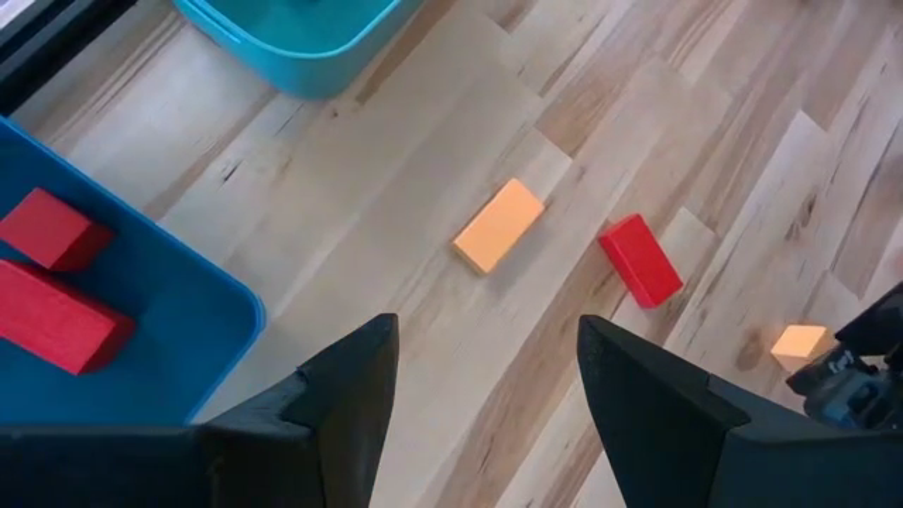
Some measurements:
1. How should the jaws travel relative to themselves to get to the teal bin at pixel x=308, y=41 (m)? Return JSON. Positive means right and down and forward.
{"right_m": -0.104, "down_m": -0.086, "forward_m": 0.220}
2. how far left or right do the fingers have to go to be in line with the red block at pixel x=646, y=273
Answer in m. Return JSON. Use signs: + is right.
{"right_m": 0.120}
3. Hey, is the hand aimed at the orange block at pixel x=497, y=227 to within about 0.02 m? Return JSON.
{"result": false}
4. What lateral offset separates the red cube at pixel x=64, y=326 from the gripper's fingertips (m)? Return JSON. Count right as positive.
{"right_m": -0.197}
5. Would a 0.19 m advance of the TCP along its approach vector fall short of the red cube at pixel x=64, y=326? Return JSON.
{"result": false}
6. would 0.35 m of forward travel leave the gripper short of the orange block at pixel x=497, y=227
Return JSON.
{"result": false}
